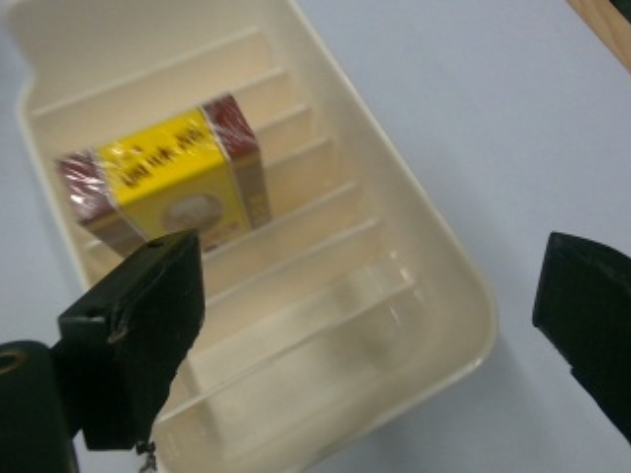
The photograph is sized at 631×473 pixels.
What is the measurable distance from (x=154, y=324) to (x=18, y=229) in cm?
23.4

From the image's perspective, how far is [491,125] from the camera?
0.964 feet

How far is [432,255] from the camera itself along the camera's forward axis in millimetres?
177

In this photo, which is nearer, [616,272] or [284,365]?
[616,272]

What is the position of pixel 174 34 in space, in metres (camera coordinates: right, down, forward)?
(-0.078, -0.113, 0.239)

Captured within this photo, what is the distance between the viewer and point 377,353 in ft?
0.765

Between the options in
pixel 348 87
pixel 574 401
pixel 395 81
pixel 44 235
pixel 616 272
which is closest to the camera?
pixel 616 272

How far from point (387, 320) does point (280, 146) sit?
0.109 m

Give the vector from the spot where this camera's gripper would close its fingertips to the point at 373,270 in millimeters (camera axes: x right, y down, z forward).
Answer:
(21, 11, 129)

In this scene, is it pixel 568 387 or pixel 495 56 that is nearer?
pixel 568 387

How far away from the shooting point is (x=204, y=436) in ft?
0.710

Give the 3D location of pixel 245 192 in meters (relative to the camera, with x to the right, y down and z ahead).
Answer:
(-0.025, -0.016, 0.154)

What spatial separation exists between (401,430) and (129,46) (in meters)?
0.252

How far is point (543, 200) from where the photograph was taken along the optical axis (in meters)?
0.274

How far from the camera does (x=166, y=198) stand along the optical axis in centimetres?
13.5

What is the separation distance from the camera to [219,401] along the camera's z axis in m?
0.223

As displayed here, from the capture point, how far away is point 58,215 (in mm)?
203

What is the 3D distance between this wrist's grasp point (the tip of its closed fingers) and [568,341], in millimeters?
50

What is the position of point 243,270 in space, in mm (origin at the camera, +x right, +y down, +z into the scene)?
(-35, 17, 210)

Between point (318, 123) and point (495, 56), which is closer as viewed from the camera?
point (318, 123)

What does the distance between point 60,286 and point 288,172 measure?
5.86 inches

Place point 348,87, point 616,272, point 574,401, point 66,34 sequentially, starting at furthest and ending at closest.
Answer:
point 574,401 > point 66,34 > point 348,87 > point 616,272

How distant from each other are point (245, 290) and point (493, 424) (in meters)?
0.151

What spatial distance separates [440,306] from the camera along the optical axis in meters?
0.186

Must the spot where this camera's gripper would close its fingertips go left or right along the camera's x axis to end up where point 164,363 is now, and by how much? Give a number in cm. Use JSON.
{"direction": "left", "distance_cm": 3.9}

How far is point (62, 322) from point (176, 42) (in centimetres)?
22.1

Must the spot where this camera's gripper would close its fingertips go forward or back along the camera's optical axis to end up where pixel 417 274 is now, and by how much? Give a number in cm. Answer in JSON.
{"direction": "forward", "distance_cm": 8.2}
